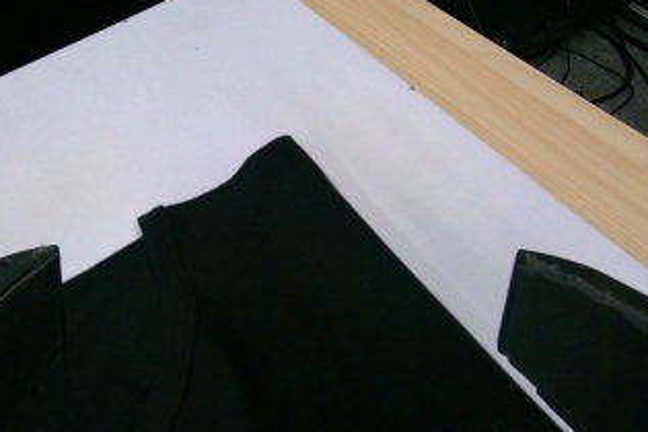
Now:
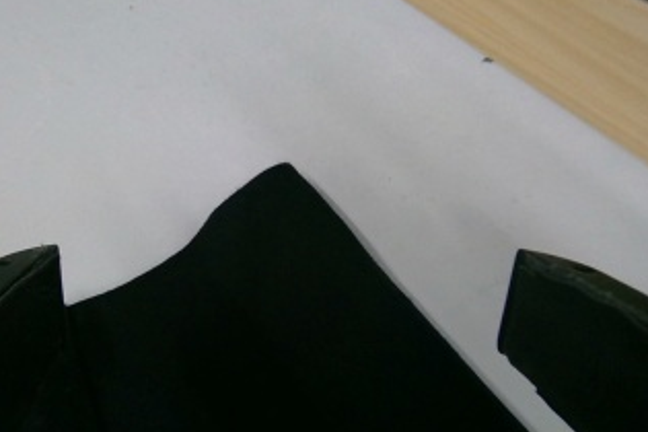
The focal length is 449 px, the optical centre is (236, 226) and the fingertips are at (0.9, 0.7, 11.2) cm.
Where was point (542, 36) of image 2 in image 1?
[456, 77]
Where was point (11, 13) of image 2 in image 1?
[119, 48]
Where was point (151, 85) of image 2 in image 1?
[208, 95]
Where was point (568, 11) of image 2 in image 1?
[474, 63]
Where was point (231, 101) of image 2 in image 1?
[256, 105]
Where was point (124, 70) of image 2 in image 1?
[192, 86]
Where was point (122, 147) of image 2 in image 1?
[190, 130]
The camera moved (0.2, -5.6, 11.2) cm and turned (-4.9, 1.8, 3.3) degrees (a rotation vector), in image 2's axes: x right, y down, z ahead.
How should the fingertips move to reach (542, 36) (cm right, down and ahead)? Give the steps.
In image 1: (456, 77)
Lens distortion: small
With the camera's turn undone = (456, 77) rotated by (4.9, -1.8, -3.3) degrees = (436, 23)
Shift in x = 436 − 542 = -106 px
Pixels from centre = 436 − 236 = 200 px
Depth = (focal length × move right − pixels from centre × move ahead) ÷ shift = (449 × 0.2 − 200 × 11.2) ÷ (-106) = (89.8 − 2240) ÷ (-106) = -2150.2 ÷ (-106) = 20.3 cm
Right of the camera ≈ 14.0 cm
Down from the camera ≈ -8.7 cm
From the fingertips = (right, down, depth) − fingertips = (14.0, -8.7, 20.3) − (0.9, 0.7, 11.2) = (13.1, -9.4, 9.1) cm
Between the fingers? no
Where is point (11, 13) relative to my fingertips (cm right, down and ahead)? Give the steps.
In image 1: (119, 48)
Lens distortion: small
With the camera's turn undone = (119, 48) rotated by (4.9, -1.8, -3.3) degrees = (87, 8)
Shift in x = 87 − 11 = 76 px
Pixels from centre = 87 − 236 = -149 px
Depth = (focal length × move right − pixels from centre × move ahead) ÷ shift = (449 × 0.2 − (-149) × 11.2) ÷ 76 = (89.8 − (-1668.8)) ÷ 76 = 1758.6 ÷ 76 = 23.1 cm
Right of the camera = (x − centre x) × depth ÷ focal length = (11 − 236) × 23.1 ÷ 449 = -11.6 cm
Down from the camera = (y − centre y) × depth ÷ focal length = (13 − 226) × 23.1 ÷ 449 = -11.0 cm
From the fingertips = (right, down, depth) − fingertips = (-11.6, -11.0, 23.1) − (0.9, 0.7, 11.2) = (-12.5, -11.7, 11.9) cm
Between the fingers? no
